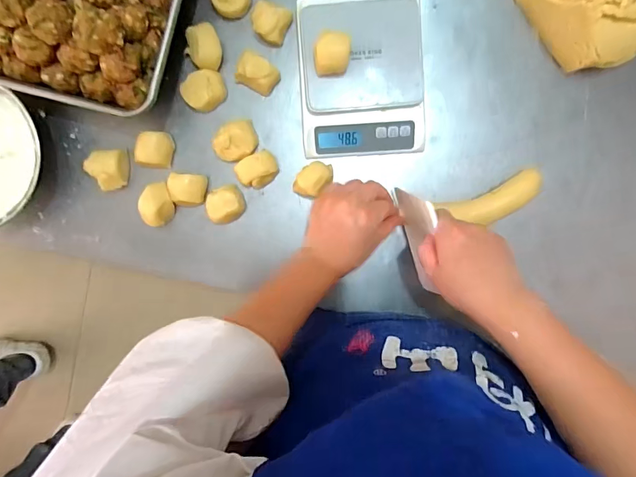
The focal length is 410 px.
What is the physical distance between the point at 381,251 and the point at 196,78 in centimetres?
31.9

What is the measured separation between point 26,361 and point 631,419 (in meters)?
1.486

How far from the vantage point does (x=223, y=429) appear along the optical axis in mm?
301

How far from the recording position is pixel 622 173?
516 millimetres

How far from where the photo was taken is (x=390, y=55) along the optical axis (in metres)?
0.465

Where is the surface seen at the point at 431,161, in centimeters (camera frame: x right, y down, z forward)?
(14.7, -10.1, 52.0)

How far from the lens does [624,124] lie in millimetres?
507

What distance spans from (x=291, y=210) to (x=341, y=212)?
0.105m

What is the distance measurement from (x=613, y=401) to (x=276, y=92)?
459 millimetres

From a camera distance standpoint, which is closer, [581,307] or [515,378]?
[515,378]

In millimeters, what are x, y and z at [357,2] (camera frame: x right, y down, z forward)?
(47, -276, 461)

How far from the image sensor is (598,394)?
1.027 feet

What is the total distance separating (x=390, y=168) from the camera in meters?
0.526

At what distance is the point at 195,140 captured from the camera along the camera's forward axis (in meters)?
0.531

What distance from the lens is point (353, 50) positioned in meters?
0.471

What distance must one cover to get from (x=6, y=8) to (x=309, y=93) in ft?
1.041

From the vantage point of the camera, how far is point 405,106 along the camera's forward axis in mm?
474

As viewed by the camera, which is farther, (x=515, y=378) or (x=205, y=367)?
(x=515, y=378)

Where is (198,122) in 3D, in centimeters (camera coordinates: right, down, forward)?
(-15.3, -15.1, 52.5)

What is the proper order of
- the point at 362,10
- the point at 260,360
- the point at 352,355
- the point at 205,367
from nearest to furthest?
the point at 205,367
the point at 260,360
the point at 352,355
the point at 362,10

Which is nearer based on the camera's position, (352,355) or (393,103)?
(352,355)

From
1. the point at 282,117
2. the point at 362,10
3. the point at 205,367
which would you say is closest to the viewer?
the point at 205,367

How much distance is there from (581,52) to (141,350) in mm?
556
